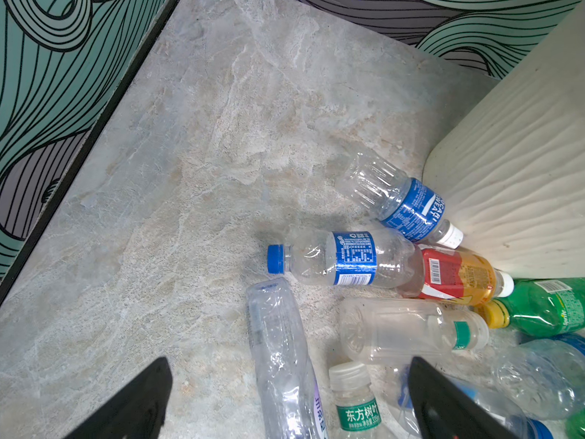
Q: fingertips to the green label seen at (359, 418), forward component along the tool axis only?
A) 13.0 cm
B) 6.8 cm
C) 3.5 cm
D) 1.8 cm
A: B
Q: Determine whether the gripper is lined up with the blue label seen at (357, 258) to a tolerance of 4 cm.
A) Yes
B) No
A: B
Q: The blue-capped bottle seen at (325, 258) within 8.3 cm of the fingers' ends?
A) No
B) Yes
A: A
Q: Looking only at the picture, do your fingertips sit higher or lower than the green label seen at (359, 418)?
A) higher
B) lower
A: A
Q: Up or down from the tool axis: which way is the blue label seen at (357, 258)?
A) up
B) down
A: B
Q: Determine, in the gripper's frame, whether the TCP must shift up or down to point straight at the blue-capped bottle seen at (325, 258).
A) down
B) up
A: A
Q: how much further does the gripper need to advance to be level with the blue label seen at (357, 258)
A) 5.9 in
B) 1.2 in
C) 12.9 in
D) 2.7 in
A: A
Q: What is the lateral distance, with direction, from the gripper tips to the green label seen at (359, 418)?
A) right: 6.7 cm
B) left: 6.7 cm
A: A
